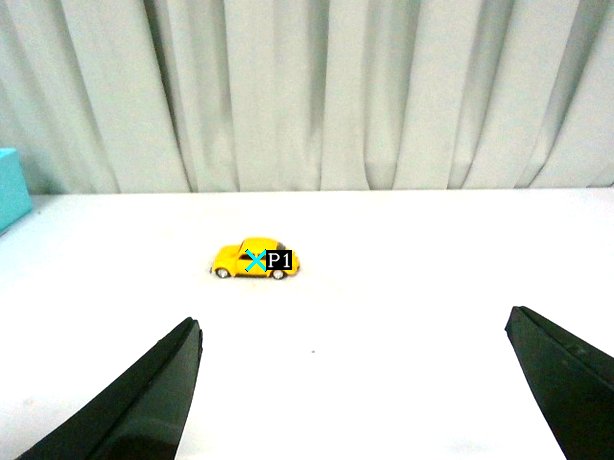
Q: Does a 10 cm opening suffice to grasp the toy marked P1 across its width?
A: Yes.
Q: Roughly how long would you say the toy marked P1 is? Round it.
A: 11 cm.
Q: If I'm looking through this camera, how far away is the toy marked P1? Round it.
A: 48 cm.
